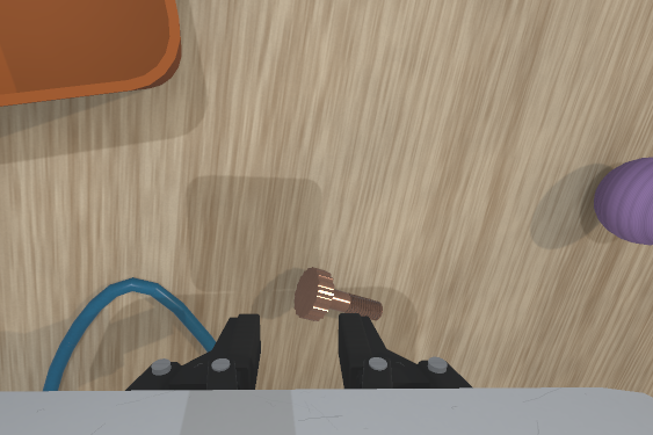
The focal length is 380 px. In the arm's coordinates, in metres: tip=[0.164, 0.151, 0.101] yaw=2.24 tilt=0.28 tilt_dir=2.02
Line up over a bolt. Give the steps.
Bolt: pixel (320, 297)
Spot straight below the gripper: (265, 259)
Offset right in the picture ~ 0.019 m
Offset up in the picture ~ -0.011 m
Picture right, in the arm's axes = (cos(yaw), sin(yaw)) = (cos(2.24), sin(2.24)) = (-0.620, 0.784)
Picture up, in the arm's axes = (-sin(yaw), cos(yaw)) = (-0.784, -0.620)
Move = offset right * picture right + offset up * picture up = 0.019 * (-0.620, 0.784) + (-0.011) * (-0.784, -0.620) = (-0.003, 0.022) m
New position = tip + move = (0.164, 0.151) + (-0.003, 0.022) = (0.161, 0.173) m
Length of the move = sqrt((-0.003)**2 + 0.022**2) = 0.022 m
Already lined up (within 0.02 m)? 0.022 >= 0.02, so no
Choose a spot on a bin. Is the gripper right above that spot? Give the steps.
Bin: pixel (22, 5)
Spot straight below the gripper: (265, 259)
Offset right in the picture ~ -0.077 m
Offset up in the picture ~ 0.101 m
Picture right, in the arm's axes = (cos(yaw), sin(yaw)) = (cos(2.24), sin(2.24)) = (-0.620, 0.784)
Picture up, in the arm's axes = (-sin(yaw), cos(yaw)) = (-0.784, -0.620)
Move = offset right * picture right + offset up * picture up = -0.077 * (-0.620, 0.784) + 0.101 * (-0.784, -0.620) = (-0.031, -0.123) m
New position = tip + move = (0.164, 0.151) + (-0.031, -0.123) = (0.133, 0.028) m
Length of the move = sqrt((-0.031)**2 + (-0.123)**2) = 0.127 m
Lined up (within 0.02 m)? 0.127 >= 0.02, so no
